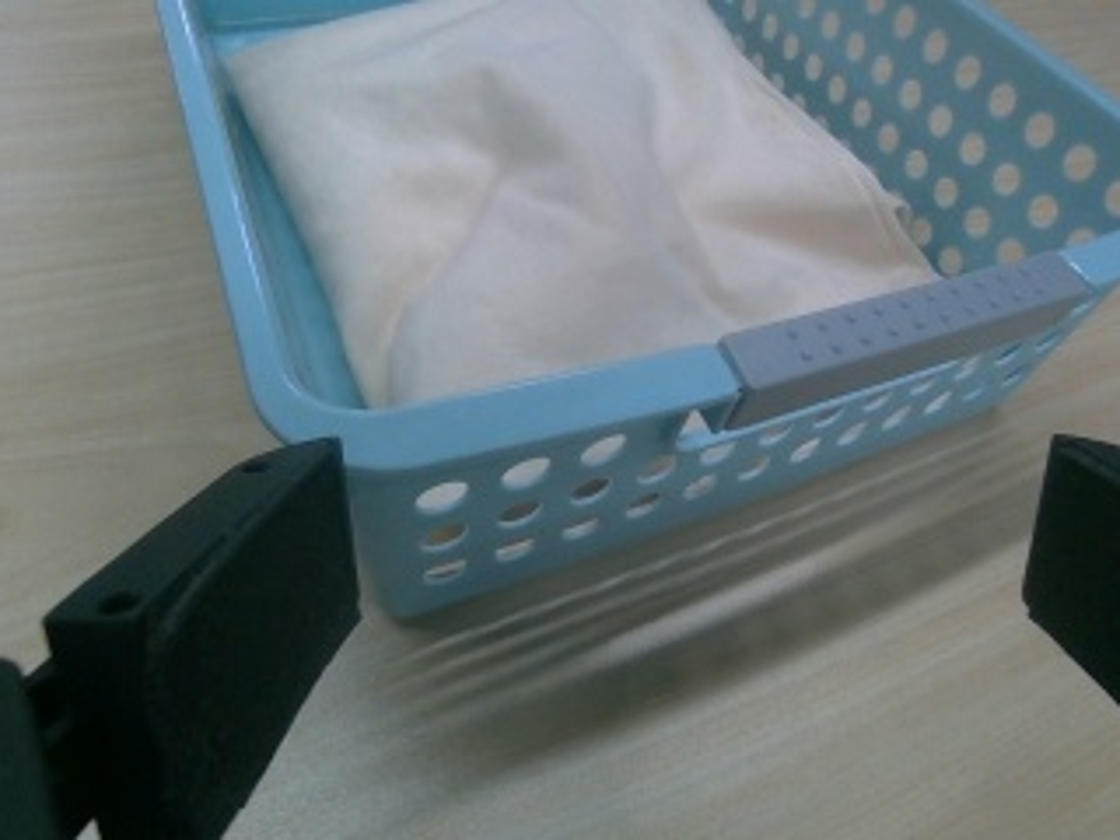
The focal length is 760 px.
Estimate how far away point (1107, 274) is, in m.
0.148
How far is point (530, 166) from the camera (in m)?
0.214
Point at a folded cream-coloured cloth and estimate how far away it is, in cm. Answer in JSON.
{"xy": [572, 194], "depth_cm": 20.1}
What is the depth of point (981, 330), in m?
0.137
